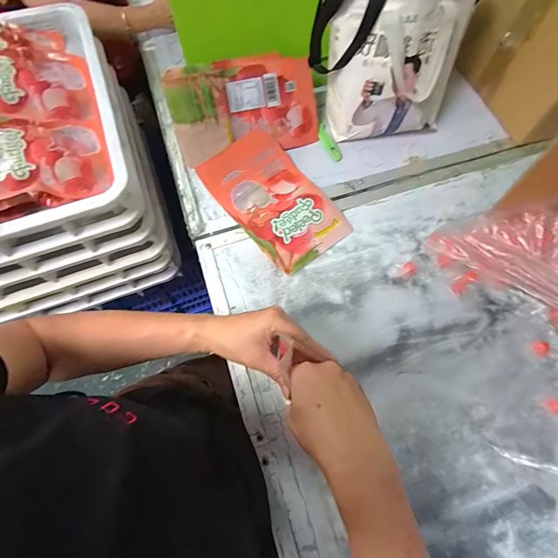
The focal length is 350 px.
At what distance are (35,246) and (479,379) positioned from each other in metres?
0.721

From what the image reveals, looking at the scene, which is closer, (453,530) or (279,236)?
(453,530)

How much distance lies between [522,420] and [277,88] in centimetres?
68.6

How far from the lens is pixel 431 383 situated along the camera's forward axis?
0.536m

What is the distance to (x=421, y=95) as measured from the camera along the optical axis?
610 millimetres

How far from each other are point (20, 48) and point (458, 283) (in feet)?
2.750

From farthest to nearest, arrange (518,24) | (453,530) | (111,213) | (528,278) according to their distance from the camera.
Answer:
(518,24) > (111,213) > (528,278) > (453,530)

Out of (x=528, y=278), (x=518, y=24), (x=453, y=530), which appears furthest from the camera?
(x=518, y=24)

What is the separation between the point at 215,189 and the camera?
653 millimetres

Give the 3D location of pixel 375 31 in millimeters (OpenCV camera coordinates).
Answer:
(150, -383, 526)

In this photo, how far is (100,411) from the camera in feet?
0.969

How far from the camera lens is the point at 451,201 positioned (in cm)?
66.7

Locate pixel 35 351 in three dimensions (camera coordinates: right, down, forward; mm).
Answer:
(-270, 80, 395)

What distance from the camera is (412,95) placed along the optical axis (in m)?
0.612

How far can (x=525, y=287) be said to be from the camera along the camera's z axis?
1.687 ft

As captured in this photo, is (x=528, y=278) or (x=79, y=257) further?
(x=79, y=257)

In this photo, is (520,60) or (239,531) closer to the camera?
(239,531)

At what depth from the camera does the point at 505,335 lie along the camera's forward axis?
0.561 m

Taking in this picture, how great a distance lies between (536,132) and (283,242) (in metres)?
0.552

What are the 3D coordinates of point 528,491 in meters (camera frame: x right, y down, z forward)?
(0.337, 0.286, 0.478)

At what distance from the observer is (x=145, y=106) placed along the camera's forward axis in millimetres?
1443

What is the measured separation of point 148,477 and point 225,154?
568mm

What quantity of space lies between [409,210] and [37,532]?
0.778 meters
